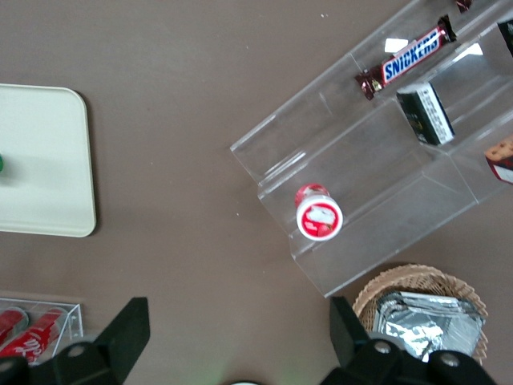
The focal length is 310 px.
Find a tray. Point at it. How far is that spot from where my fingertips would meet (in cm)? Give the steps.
Where the fingertips would meet: pixel (240, 299), depth ~ 15.5 cm
Tray: pixel (48, 160), depth ~ 54.8 cm
Forward = object depth - fingertip depth = 54.8 - 15.5 = 39.3 cm
Right of the fingertips ~ -36.9 cm
Down from the fingertips ~ -11.1 cm
Straight-line distance = sqrt(forward**2 + right**2 + down**2) = sqrt(39.3**2 + (-36.9)**2 + (-11.1)**2) = 55.0 cm
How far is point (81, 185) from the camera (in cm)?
55.7
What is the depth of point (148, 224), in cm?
57.3
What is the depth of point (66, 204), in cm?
56.8
